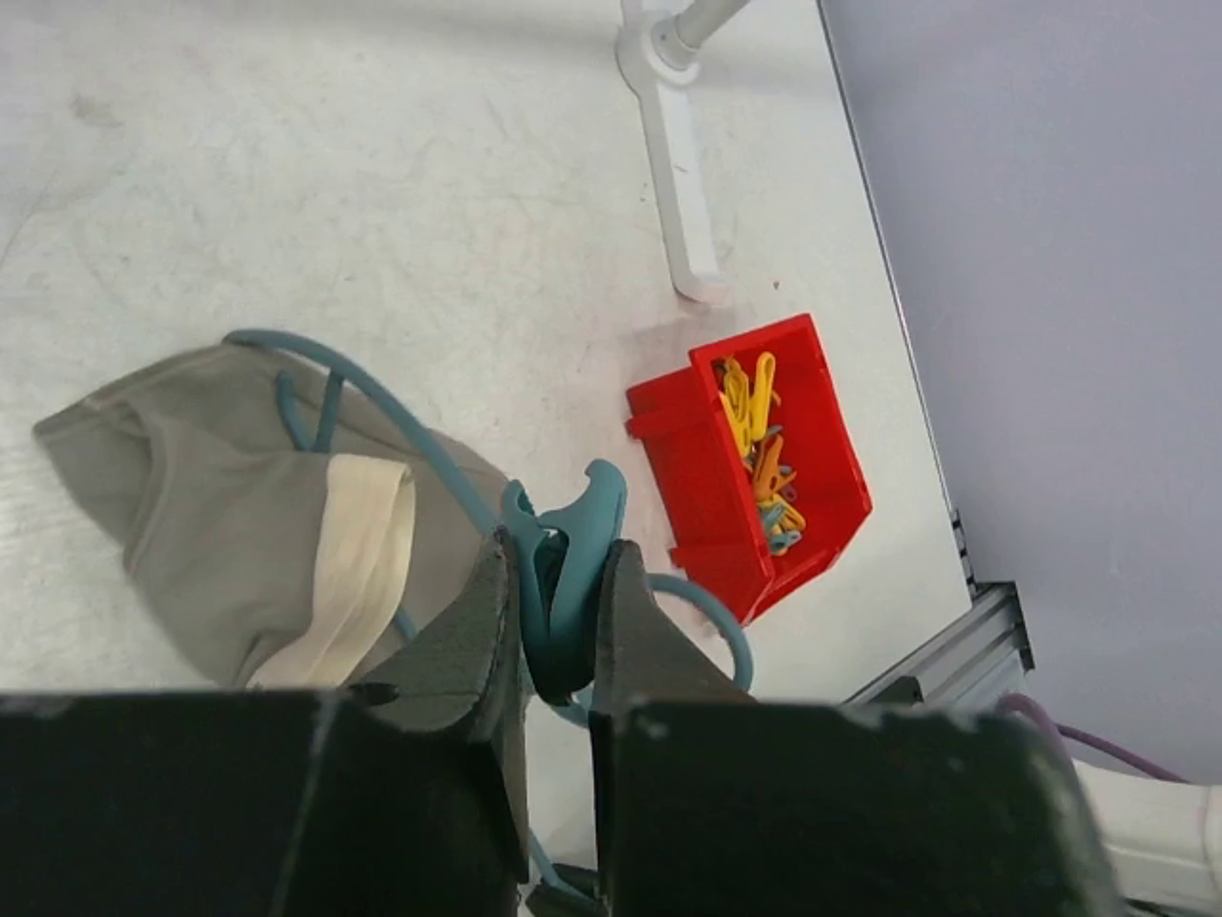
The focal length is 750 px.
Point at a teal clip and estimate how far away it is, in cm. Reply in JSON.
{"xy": [562, 545], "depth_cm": 13.3}
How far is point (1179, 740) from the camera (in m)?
0.675
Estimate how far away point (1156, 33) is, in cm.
58.0
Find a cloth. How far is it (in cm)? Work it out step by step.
Pixel: (273, 554)
Endpoints: (141, 593), (379, 414)
Size in the image = sqrt((379 - 141)^2 + (593 - 414)^2) = 298 px
Actual size ≈ 13.1 cm
Distance from the camera = focal length * actual size / size in the image = 750 * 13.1 / 298 = 33.0 cm
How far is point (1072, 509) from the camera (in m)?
0.701
